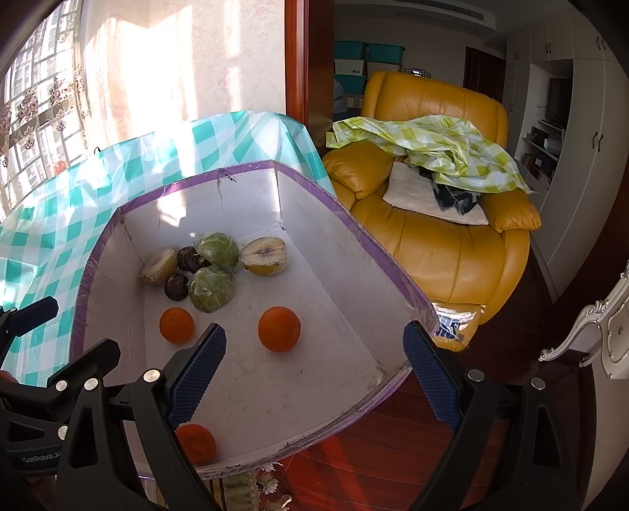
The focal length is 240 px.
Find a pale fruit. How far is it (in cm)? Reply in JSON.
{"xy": [263, 256], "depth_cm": 29.6}
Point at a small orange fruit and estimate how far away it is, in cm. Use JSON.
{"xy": [278, 325], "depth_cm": 21.4}
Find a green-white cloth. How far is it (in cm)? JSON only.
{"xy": [444, 144], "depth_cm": 78.6}
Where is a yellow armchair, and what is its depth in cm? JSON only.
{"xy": [468, 268], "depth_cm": 69.5}
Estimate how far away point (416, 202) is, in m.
0.816
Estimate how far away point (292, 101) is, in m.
0.627
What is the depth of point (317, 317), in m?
0.267
